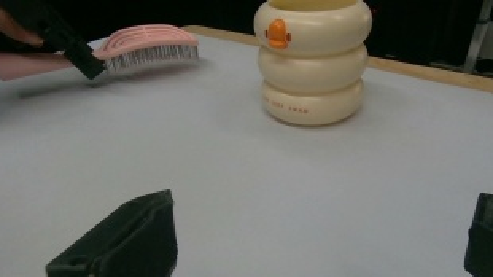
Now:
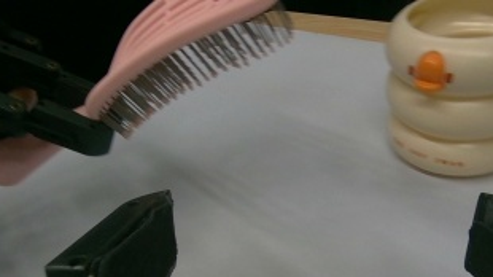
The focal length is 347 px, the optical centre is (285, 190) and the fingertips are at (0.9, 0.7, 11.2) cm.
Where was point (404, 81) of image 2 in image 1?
[265, 46]
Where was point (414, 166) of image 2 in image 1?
[280, 120]
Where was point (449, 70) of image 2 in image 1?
[288, 31]
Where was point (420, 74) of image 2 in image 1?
[271, 35]
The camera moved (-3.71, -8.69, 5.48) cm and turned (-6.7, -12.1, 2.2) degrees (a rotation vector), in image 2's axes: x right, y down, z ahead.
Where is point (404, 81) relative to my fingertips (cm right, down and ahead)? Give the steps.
In image 1: (265, 46)
Lens distortion: small
Without the rotation = (265, 46) rotated by (6.7, 12.1, -2.2) degrees = (333, -6)
Parallax in y = -6 − 81 = -87 px
Pixels from centre = -6 − 190 = -196 px
Depth = (focal length × move down − pixels from centre × move ahead) / parallax = (347 × (-8.69) − (-196) × 5.48) / (-87) = (-3015.43 − (-1074.08)) / (-87) = -1941.35 / (-87) = 22.3 cm
Right of the camera = (x − centre x) × depth / focal length = (404 − 285) × 22.3 / 347 = 7.6 cm
Down from the camera = (y − centre y) × depth / focal length = (81 − 190) × 22.3 / 347 = -7.0 cm
From the fingertips = (right, down, depth) − fingertips = (7.6, -7.0, 22.3) − (0.9, 0.7, 11.2) = (6.7, -7.7, 11.1) cm
If I closed now, would that point be between the fingertips? no
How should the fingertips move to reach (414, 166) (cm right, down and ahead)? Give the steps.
In image 1: (280, 120)
Lens distortion: small
Without the rotation = (280, 120) rotated by (6.7, 12.1, -2.2) degrees = (352, 73)
Parallax in y = 73 − 166 = -93 px
Pixels from centre = 73 − 190 = -117 px
Depth = (focal length × move down − pixels from centre × move ahead) / parallax = (347 × (-8.69) − (-117) × 5.48) / (-93) = (-3015.43 − (-641.16)) / (-93) = -2374.27 / (-93) = 25.5 cm
Right of the camera = (x − centre x) × depth / focal length = (414 − 285) × 25.5 / 347 = 9.5 cm
Down from the camera = (y − centre y) × depth / focal length = (166 − 190) × 25.5 / 347 = -1.8 cm
From the fingertips = (right, down, depth) − fingertips = (9.5, -1.8, 25.5) − (0.9, 0.7, 11.2) = (8.6, -2.5, 14.3) cm
If I closed now, would that point be between the fingertips? no
